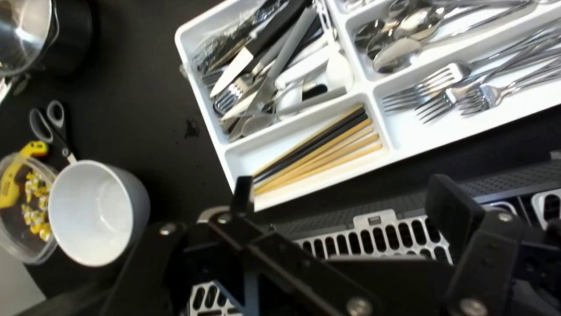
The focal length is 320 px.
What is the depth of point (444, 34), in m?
0.404
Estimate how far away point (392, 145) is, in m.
0.396
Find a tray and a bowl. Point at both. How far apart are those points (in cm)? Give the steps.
Tray: pixel (246, 163), depth ≈ 48.7 cm
Bowl: pixel (92, 213), depth ≈ 55.1 cm
Offset in the image plane ≈ 28.4 cm
Depth offset = 55.1 - 48.7 = 6.4 cm
Straight-line distance = √(offset in the image plane² + depth offset²) = √(28.4² + 6.4²) = 29.1 cm
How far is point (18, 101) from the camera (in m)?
0.622
